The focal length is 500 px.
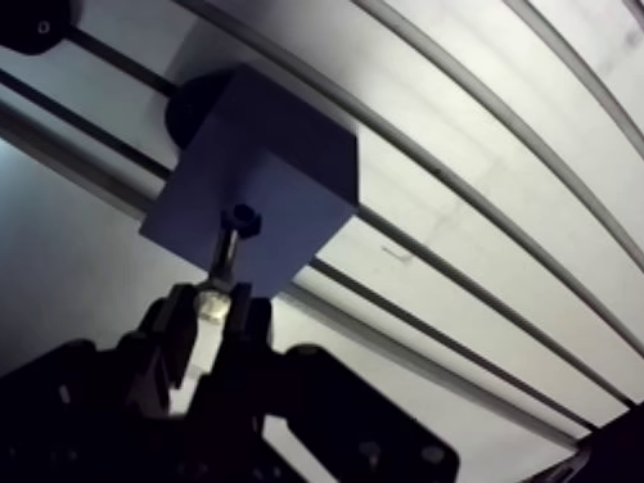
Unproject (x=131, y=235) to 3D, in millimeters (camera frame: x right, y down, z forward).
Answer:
(-122, -4, 300)

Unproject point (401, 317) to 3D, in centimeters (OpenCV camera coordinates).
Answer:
(5.8, 5.5, 35.0)

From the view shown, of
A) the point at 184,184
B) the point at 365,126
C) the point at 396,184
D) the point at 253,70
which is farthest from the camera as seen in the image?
the point at 396,184

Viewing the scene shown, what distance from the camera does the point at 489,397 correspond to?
39.9cm

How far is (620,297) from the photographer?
32.3cm

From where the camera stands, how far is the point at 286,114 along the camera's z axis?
22.7cm

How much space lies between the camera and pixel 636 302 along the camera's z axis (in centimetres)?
32.6

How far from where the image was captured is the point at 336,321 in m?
0.341

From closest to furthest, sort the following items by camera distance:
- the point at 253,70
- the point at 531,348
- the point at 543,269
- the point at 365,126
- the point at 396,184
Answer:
the point at 253,70, the point at 365,126, the point at 396,184, the point at 543,269, the point at 531,348

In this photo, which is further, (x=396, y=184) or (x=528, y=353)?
(x=528, y=353)

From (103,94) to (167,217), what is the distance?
98 mm

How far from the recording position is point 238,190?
0.206 meters

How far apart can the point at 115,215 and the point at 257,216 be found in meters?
0.123

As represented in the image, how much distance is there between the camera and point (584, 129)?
24.8cm

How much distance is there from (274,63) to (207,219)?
3.53 inches

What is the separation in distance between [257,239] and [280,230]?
0.040 ft

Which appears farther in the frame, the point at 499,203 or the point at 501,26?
the point at 499,203

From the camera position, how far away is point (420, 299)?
0.333 metres

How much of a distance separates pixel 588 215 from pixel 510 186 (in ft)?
0.200

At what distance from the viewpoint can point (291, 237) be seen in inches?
8.63

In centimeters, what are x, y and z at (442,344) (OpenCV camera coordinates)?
(9.2, 7.8, 36.2)

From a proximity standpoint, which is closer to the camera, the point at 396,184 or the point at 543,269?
the point at 396,184

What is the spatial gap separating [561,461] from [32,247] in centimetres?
55.8
